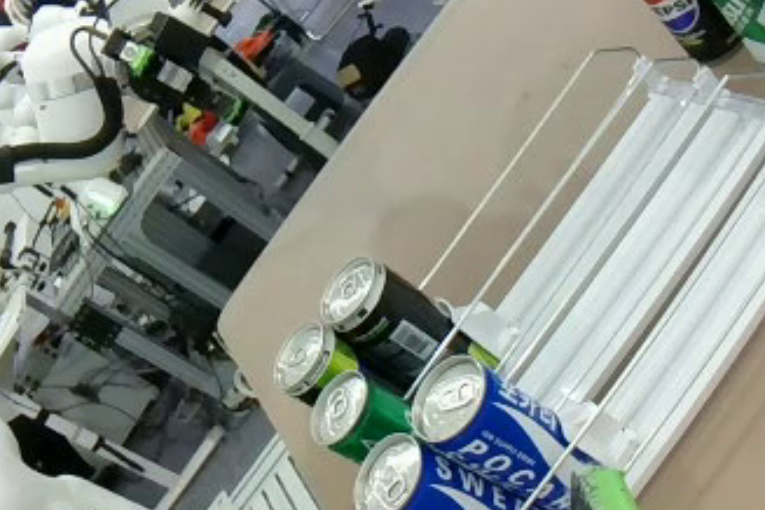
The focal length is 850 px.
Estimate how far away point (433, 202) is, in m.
0.859
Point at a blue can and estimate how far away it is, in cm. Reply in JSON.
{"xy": [473, 419], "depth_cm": 43.4}
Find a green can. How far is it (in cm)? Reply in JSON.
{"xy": [354, 415], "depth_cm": 51.1}
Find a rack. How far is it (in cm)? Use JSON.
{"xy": [677, 246], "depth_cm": 57.0}
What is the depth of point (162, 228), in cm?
286.6
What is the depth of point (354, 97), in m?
2.378
